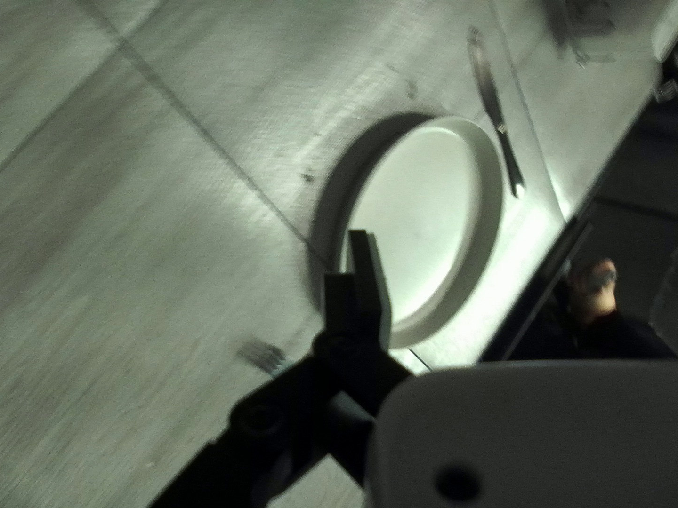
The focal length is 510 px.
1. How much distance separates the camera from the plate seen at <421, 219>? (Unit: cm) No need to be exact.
56 centimeters.
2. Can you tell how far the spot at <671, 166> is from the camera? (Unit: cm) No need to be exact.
162 centimeters.
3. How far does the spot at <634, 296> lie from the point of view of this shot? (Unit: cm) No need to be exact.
203 centimeters.
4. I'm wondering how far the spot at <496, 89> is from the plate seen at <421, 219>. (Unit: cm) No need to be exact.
17 centimeters.
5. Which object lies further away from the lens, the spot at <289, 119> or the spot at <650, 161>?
The spot at <650, 161>.
